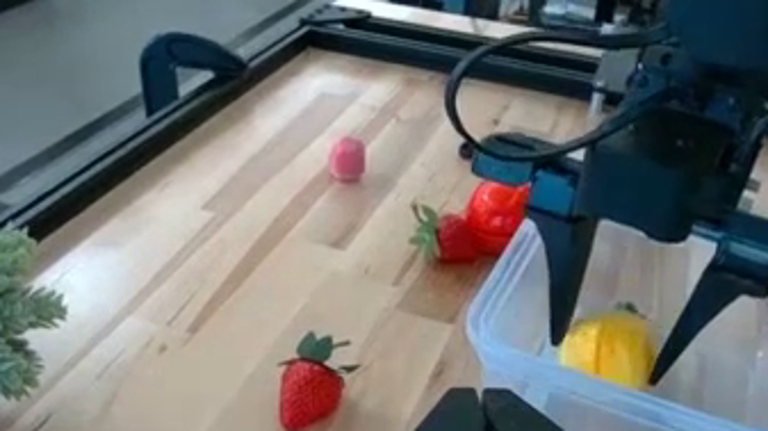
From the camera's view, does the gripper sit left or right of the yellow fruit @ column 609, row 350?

Left

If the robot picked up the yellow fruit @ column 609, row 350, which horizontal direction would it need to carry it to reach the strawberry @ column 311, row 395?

Left

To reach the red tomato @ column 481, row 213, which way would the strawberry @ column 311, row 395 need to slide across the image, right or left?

Right

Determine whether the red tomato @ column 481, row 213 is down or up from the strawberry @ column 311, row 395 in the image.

Up

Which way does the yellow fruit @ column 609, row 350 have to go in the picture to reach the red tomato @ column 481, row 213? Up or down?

Up

